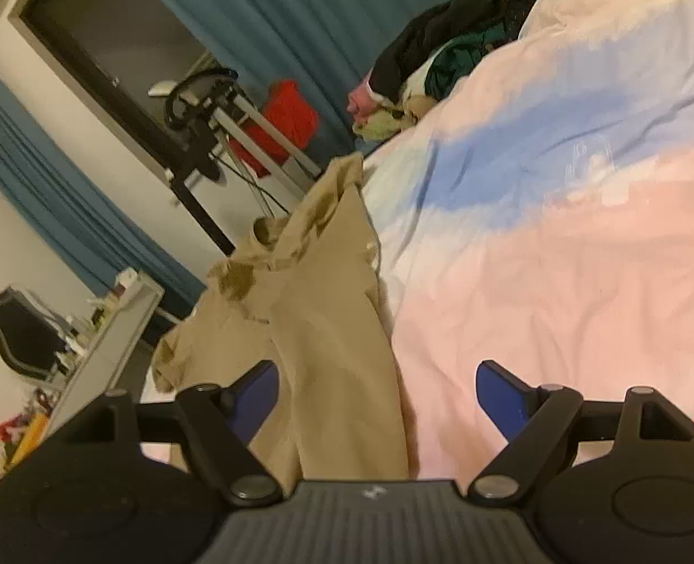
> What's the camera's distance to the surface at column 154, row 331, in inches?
80.9 in
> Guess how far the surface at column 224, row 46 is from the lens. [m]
1.389 m
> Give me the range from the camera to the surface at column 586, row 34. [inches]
15.1 in
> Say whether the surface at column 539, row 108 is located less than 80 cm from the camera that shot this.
Yes
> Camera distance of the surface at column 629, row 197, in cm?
23.9 cm
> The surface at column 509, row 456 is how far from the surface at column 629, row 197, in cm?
26.3 cm
